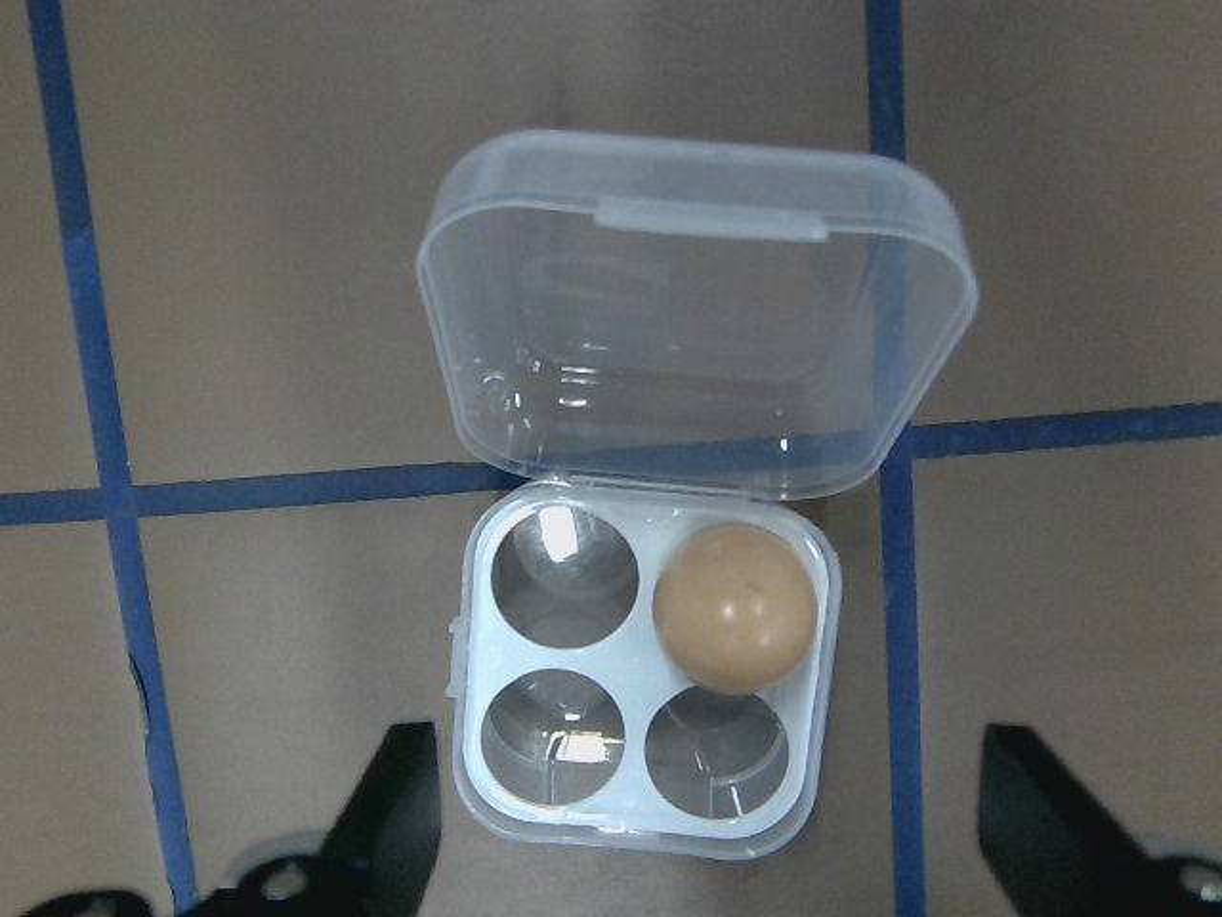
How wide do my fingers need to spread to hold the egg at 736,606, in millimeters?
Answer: approximately 42 millimetres
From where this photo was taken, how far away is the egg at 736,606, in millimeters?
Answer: approximately 217 millimetres
